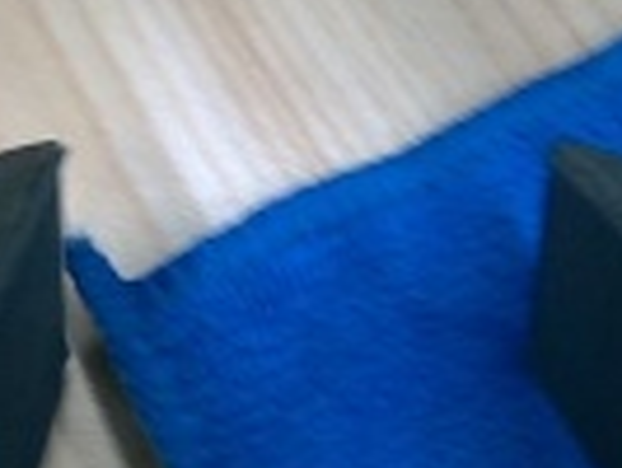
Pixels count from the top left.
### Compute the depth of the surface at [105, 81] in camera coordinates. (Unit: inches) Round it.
5 in.

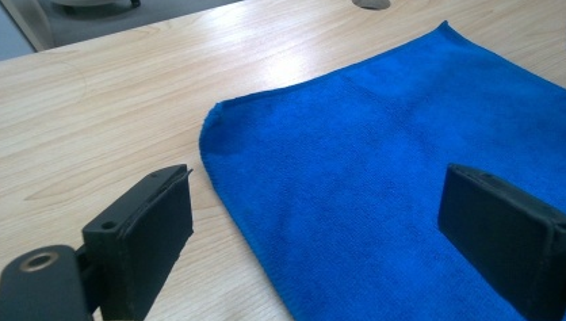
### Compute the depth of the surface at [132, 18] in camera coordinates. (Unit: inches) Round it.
59 in.

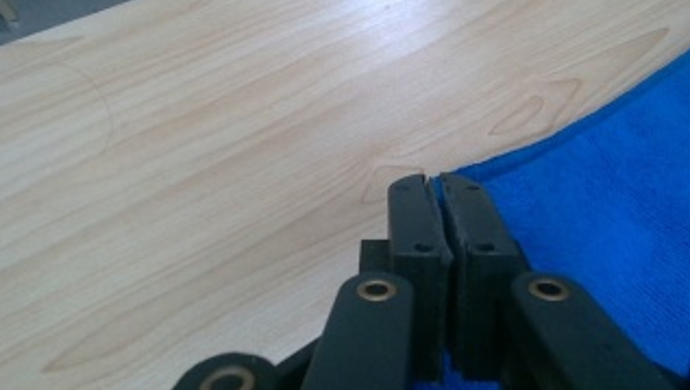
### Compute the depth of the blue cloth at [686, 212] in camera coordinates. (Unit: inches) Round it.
7 in.

